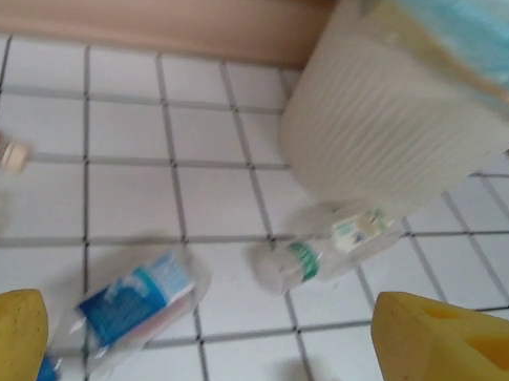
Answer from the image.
Tell me how far the end effector's fingertips are from the blue-labelled bottle @ <132, 299>.
A. 13 cm
B. 87 cm
C. 46 cm
D. 25 cm
D
State the distance between the gripper fingertips and the bin @ <374, 136>.
A. 25 cm
B. 37 cm
B
